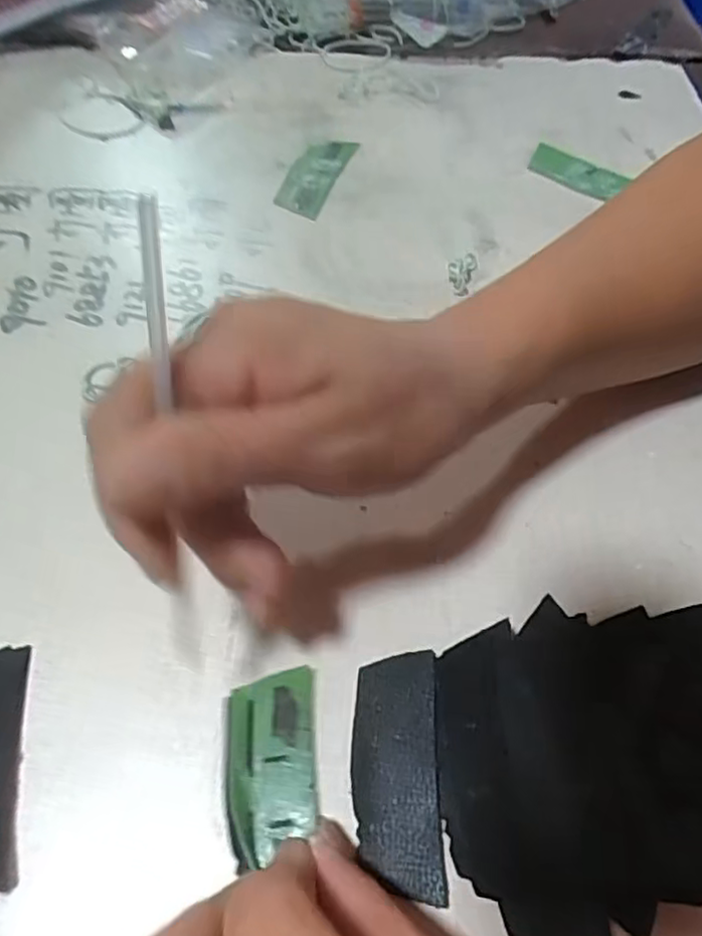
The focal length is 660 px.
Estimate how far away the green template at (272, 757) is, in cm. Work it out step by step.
Edge pixels: (265, 676), (272, 861)
Physical size across the line of sight ≈ 5.8 cm
Size in pixels = √((272 - 265)² + (861 - 676)²) = 185 px
Distance = focal length · physical size / size in pixels = 660 · 5.8 / 185 = 20.7 cm
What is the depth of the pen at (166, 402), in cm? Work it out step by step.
Edge pixels: (145, 193), (189, 665)
Physical size across the line of sight ≈ 12.1 cm
Size in pixels = √((189 - 145)² + (665 - 193)²) = 474 px
Distance = focal length · physical size / size in pixels = 660 · 12.1 / 474 = 16.8 cm
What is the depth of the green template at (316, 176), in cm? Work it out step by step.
Edge pixels: (338, 141), (294, 214)
Physical size across the line of sight ≈ 5.0 cm
Size in pixels = √((338 - 294)² + (214 - 141)²) = 85 px
Distance = focal length · physical size / size in pixels = 660 · 5.0 / 85 = 38.8 cm
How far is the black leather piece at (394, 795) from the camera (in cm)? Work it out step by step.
Edge pixels: (392, 656), (407, 898)
Physical size across the line of sight ≈ 7.7 cm
Size in pixels = √((407 - 392)² + (898 - 656)²) = 242 px
Distance = focal length · physical size / size in pixels = 660 · 7.7 / 242 = 21.0 cm
